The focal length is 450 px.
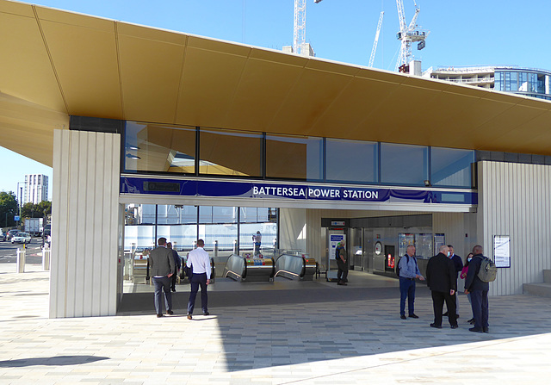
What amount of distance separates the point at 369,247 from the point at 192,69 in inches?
494

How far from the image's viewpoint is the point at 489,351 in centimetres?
648

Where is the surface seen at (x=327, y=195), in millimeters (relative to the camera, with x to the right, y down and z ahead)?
(1259, 83, 10977)

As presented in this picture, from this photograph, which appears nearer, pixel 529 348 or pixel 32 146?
pixel 529 348

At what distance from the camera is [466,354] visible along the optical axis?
6336 mm

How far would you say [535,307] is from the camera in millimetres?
10414

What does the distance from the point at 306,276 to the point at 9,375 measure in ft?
37.8

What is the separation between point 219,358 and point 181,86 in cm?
503

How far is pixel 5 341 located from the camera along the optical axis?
6980 mm

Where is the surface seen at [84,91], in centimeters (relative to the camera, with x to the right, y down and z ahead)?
(-351, -185, 835)

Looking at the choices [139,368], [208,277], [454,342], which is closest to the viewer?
[139,368]

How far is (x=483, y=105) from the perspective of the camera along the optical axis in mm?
10336

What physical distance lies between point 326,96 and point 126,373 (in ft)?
21.1

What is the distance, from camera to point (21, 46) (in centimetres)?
716

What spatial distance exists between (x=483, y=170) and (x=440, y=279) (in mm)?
5400

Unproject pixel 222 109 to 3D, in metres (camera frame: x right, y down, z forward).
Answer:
(-1.12, -1.75, 9.60)

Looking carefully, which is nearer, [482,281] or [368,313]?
[482,281]

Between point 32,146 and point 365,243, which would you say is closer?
point 32,146

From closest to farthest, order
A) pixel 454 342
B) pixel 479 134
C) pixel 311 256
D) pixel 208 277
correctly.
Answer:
pixel 454 342, pixel 208 277, pixel 479 134, pixel 311 256

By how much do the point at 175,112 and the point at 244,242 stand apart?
12.6 meters

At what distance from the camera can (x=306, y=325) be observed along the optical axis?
8.19 m

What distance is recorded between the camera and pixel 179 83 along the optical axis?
8.48 metres

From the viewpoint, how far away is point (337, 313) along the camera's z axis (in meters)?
9.45
